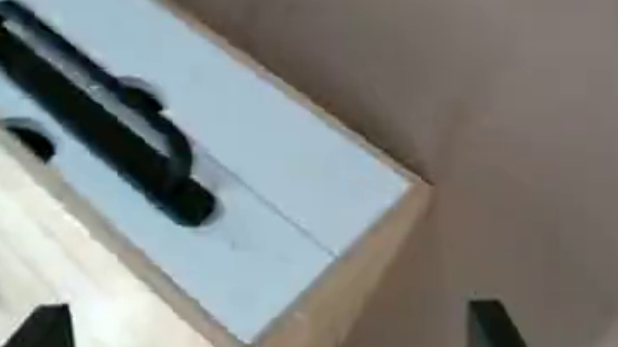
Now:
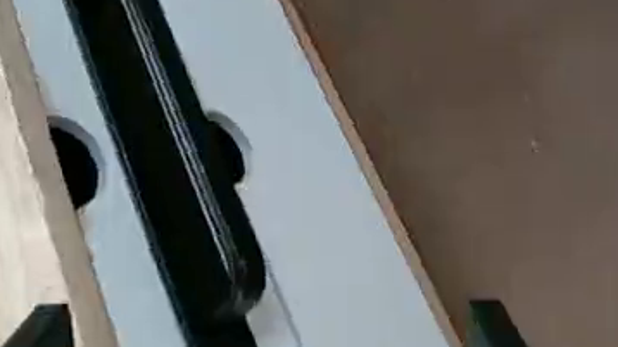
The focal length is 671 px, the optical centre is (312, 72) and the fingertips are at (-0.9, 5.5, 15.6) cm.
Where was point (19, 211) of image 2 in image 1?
[8, 185]
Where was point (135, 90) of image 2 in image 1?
[52, 80]
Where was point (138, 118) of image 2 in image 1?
[63, 96]
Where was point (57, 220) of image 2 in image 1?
[37, 174]
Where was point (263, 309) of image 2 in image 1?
[210, 175]
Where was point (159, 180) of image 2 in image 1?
[96, 125]
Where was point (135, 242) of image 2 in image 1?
[98, 169]
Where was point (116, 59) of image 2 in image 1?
[29, 69]
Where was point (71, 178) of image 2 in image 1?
[34, 147]
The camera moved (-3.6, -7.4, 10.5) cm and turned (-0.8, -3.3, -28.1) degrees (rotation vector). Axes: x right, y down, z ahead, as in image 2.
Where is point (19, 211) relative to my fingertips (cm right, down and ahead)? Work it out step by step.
Match in image 1: (8, 185)
Lens distortion: small
With the camera's turn undone = (8, 185) rotated by (0.8, 3.3, 28.1) degrees = (38, 30)
Shift in y = 30 - 211 = -181 px
Pixels from centre = 30 - 72 = -42 px
Depth = (focal length * move down - pixels from centre * move ahead) / shift = (671 * (-7.4) - (-42) * 10.5) / (-181) = (-4965.4 - (-441)) / (-181) = -4524.4 / (-181) = 25.0 cm
Right of the camera = (x - centre x) * depth / focal length = (19 - 312) * 25.0 / 671 = -10.9 cm
Down from the camera = (y - centre y) * depth / focal length = (211 - 72) * 25.0 / 671 = 5.2 cm
From the fingertips = (right, down, depth) - fingertips = (-10.9, 5.2, 25.0) - (-0.9, 5.5, 15.6) = (-10.0, -0.3, 9.4) cm
Would the fingertips close on that exact spot? no
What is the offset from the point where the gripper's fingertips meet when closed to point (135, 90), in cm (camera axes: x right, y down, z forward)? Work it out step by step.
Match in image 1: (52, 80)
Lens distortion: small
With the camera's turn undone = (52, 80) rotated by (0.8, 3.3, 28.1) degrees = (122, -41)
Shift in y = -41 - 90 = -131 px
Pixels from centre = -41 - 72 = -113 px
Depth = (focal length * move down - pixels from centre * move ahead) / shift = (671 * (-7.4) - (-113) * 10.5) / (-131) = (-4965.4 - (-1186.5)) / (-131) = -3778.9 / (-131) = 28.8 cm
Right of the camera = (x - centre x) * depth / focal length = (135 - 312) * 28.8 / 671 = -7.6 cm
Down from the camera = (y - centre y) * depth / focal length = (90 - 72) * 28.8 / 671 = 0.8 cm
From the fingertips = (right, down, depth) - fingertips = (-7.6, 0.8, 28.8) - (-0.9, 5.5, 15.6) = (-6.7, -4.7, 13.2) cm
Would the fingertips close on that exact spot? no
